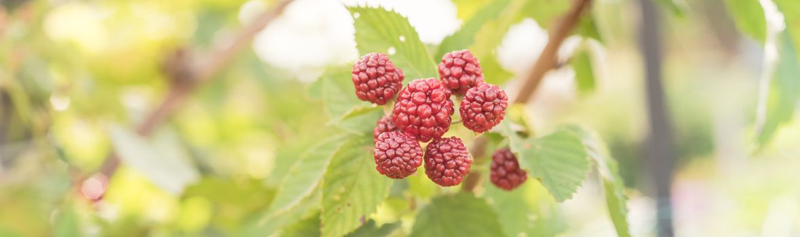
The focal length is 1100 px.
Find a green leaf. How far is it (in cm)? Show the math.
Position in the image: (392, 37)
Opposite edges: (348, 7), (437, 75)
Span in the image = √((437 − 348)² + (75 − 7)²) = 112 px
Real span ≈ 4.0 cm
Depth = focal length × real span / span in the image = 1100 × 4.0 / 112 = 39.3 cm
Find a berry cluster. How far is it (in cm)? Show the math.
Position in the image: (432, 118)
Opposite edges: (352, 78), (523, 170)
Span in the image = √((523 − 352)² + (170 − 78)²) = 194 px
Real span ≈ 6.2 cm
Depth = focal length × real span / span in the image = 1100 × 6.2 / 194 = 35.2 cm
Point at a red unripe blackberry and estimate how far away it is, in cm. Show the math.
Position in the image: (424, 110)
Opposite edges: (416, 138), (431, 78)
Span in the image = √((431 − 416)² + (138 − 78)²) = 62 px
Real span ≈ 2.0 cm
Depth = focal length × real span / span in the image = 1100 × 2.0 / 62 = 35.5 cm
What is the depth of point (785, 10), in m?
0.432
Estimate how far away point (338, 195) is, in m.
0.390
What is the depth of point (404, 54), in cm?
38.8
